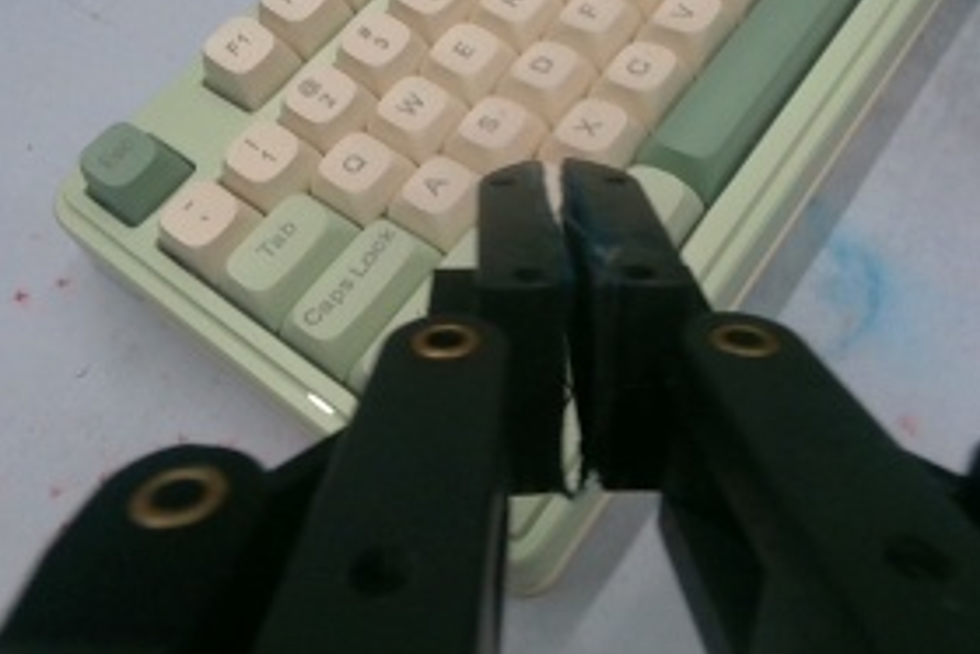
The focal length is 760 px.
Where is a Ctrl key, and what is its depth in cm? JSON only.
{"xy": [131, 166], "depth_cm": 16.6}
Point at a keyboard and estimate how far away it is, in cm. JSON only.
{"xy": [649, 15], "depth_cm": 17.6}
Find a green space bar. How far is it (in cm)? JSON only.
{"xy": [726, 110], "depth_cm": 15.5}
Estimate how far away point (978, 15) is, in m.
0.19
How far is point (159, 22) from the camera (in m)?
0.25
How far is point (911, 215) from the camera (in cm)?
16.6
